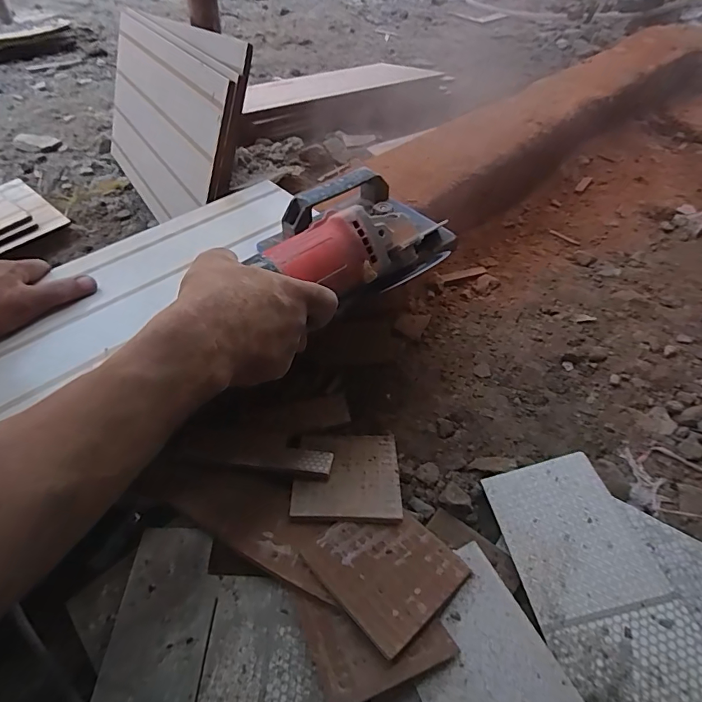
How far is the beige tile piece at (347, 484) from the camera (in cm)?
42.4
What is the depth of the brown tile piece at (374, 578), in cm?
35.9
